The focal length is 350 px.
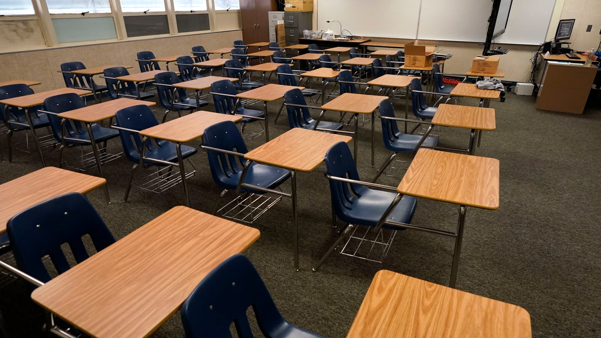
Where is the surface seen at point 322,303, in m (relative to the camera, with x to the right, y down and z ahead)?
(0.15, 0.85, 2.18)

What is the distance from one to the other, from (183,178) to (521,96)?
23.4 ft

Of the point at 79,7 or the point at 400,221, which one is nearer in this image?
the point at 400,221

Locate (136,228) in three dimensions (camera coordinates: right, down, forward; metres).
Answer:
(-1.37, 0.50, 2.99)

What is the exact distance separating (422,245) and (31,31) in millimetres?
7194

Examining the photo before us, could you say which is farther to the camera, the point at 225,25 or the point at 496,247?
the point at 225,25

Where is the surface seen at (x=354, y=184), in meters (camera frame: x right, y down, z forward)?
(0.41, 0.12, 2.58)

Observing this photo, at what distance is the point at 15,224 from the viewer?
4.89 ft

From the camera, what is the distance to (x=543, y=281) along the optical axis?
2293 mm

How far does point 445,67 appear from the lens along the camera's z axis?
8797 millimetres

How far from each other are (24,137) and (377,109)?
16.8 ft

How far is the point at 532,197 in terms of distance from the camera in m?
3.31

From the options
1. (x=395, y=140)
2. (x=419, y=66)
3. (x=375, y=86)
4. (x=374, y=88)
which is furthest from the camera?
(x=374, y=88)

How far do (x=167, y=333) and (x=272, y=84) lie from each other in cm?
341

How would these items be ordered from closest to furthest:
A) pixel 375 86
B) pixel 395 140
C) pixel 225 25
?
1. pixel 395 140
2. pixel 375 86
3. pixel 225 25

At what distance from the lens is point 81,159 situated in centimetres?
433

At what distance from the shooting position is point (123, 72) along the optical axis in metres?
5.72

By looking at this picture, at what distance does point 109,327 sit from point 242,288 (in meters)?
0.42

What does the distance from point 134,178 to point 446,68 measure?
7.90 metres

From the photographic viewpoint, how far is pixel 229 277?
3.99 feet

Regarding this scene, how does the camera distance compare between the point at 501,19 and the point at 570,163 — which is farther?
the point at 501,19

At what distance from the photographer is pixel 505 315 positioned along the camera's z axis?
1.08 m

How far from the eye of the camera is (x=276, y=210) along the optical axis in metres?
3.22
